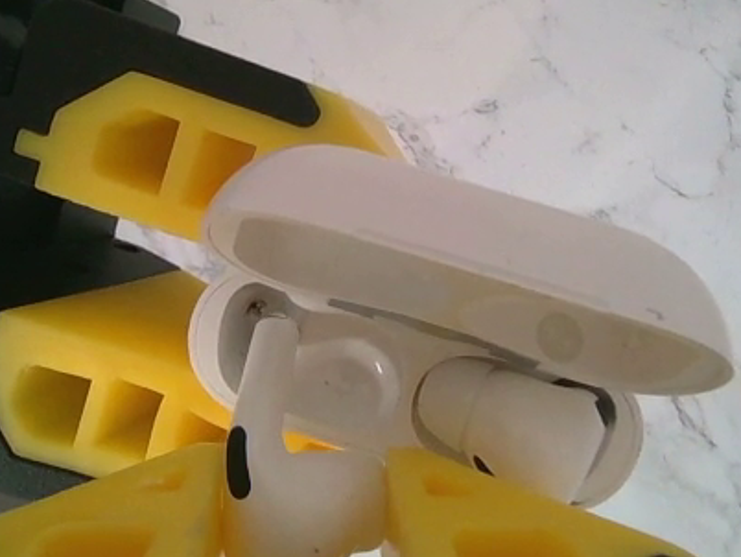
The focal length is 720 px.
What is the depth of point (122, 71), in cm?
9.4
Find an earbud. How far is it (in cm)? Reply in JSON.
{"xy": [297, 493], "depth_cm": 8.0}
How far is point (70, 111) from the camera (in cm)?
9.4
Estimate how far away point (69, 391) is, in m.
0.106
